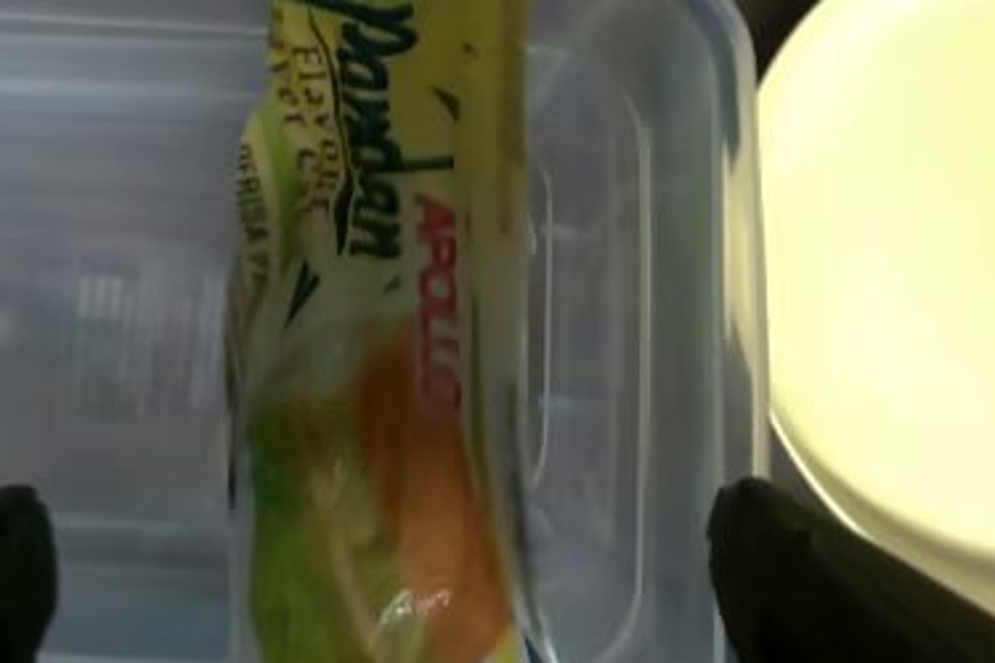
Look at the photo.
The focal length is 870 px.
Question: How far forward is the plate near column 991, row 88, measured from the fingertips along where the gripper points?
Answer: 0.158 metres

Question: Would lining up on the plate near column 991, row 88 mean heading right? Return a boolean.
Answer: True

